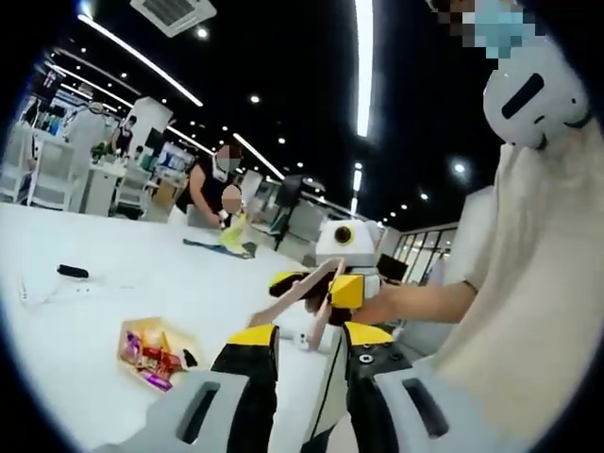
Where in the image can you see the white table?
[113, 283]

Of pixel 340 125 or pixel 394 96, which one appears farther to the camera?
pixel 340 125

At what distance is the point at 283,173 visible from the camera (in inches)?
226.03

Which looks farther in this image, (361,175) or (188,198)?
(361,175)

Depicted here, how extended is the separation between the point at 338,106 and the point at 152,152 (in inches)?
132.93

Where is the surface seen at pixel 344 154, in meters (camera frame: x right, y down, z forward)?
(0.810, -1.628, 3.940)

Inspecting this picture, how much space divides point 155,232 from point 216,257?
39.0 centimetres

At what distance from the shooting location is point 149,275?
519 mm

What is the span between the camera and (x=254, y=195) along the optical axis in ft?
18.537

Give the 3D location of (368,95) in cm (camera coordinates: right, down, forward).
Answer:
(63.1, -138.1, 162.2)

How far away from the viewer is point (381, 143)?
3.016m

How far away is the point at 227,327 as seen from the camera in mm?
517

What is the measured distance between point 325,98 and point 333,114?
0.365 metres

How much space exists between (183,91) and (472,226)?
17.597 feet

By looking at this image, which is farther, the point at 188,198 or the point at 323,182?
the point at 323,182

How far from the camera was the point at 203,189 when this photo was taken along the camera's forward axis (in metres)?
1.377

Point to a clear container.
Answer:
(151, 351)

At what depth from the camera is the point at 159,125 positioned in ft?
12.104

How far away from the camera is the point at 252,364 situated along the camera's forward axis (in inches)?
2.49
